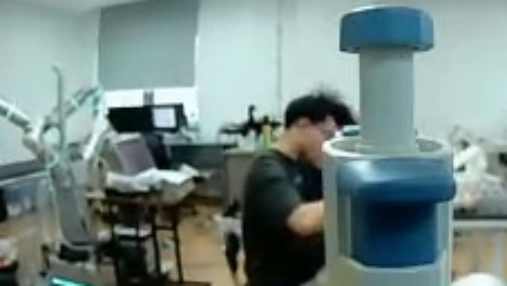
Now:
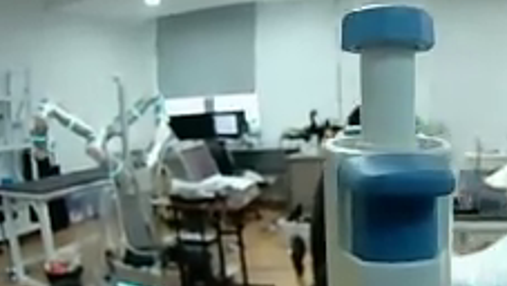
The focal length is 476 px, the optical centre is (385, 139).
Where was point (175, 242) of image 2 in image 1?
[110, 237]
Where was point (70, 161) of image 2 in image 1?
[8, 153]
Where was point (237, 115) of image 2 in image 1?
[176, 108]
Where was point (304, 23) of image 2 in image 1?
[247, 17]
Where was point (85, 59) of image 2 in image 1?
[27, 47]
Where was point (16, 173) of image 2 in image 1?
out of view
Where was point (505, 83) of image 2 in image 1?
[446, 83]
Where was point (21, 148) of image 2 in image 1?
out of view
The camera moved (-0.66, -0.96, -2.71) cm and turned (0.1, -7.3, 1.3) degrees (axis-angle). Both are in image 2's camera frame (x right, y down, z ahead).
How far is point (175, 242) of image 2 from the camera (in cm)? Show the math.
In image 1: (110, 237)
Lens distortion: too large to triangulate
Estimated depth: about 283.5 cm
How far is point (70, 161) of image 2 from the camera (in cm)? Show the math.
In image 1: (8, 153)
Lens distortion: too large to triangulate
Estimated depth: about 450.7 cm
